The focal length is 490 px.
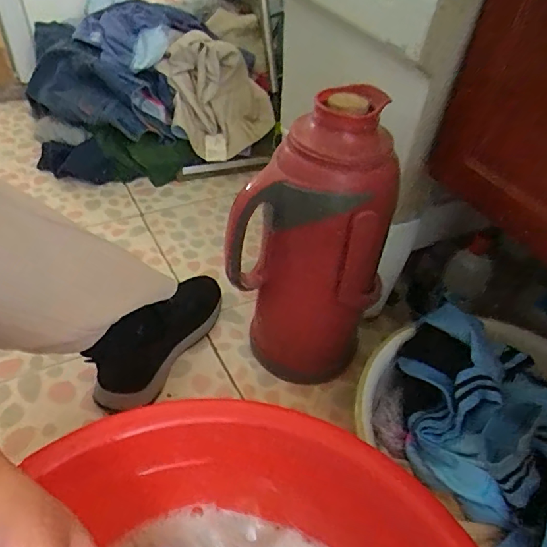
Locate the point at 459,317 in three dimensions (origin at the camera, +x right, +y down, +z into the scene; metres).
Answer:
(0.204, 0.048, 0.535)

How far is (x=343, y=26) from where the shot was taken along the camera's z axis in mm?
548

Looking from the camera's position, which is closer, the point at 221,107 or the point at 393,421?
the point at 393,421

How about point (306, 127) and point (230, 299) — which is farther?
point (230, 299)

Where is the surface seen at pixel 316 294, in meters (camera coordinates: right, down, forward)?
(0.052, 0.026, 0.585)

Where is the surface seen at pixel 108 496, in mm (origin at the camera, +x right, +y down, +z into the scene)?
(-153, 206, 449)

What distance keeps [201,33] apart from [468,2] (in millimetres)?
603

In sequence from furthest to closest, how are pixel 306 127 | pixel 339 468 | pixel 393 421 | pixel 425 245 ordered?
pixel 425 245
pixel 393 421
pixel 306 127
pixel 339 468

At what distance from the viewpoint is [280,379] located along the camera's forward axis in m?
0.664

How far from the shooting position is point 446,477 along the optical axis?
1.538ft

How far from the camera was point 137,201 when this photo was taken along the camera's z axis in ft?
2.988

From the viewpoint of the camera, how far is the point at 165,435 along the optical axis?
0.441 metres

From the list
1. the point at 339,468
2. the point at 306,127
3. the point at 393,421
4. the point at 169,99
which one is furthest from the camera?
the point at 169,99

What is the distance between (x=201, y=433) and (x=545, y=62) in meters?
0.533

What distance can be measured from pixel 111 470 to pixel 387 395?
1.014 ft

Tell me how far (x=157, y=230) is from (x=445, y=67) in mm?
523

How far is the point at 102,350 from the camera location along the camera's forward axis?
22.70 inches

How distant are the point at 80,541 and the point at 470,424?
35.7 centimetres

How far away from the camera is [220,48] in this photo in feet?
2.871

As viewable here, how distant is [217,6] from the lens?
3.477 feet

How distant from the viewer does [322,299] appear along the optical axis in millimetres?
586

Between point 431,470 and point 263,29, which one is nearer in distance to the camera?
point 431,470

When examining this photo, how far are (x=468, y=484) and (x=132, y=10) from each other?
0.950m
